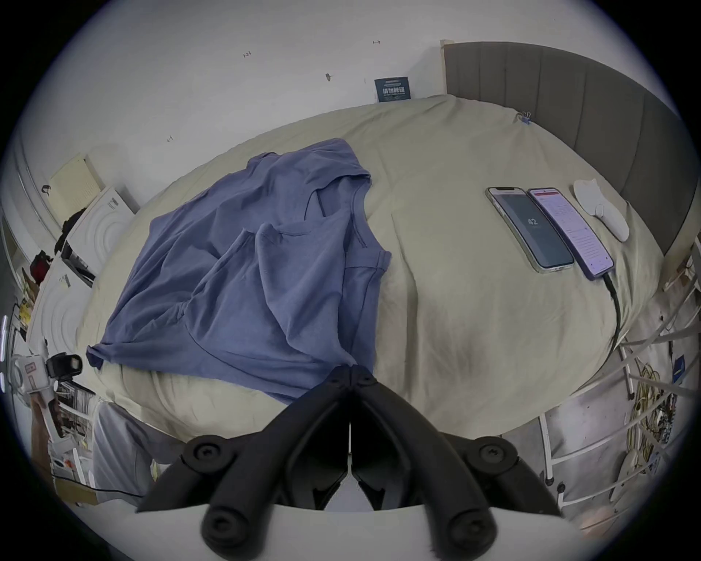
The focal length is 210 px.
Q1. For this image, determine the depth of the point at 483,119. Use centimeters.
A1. 37.8

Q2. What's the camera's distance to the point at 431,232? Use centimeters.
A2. 21.9

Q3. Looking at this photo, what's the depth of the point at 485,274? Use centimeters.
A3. 18.2

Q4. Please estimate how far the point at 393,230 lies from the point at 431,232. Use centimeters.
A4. 4.3

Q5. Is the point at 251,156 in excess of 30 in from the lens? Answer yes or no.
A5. no

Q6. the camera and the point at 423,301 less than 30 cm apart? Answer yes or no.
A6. yes

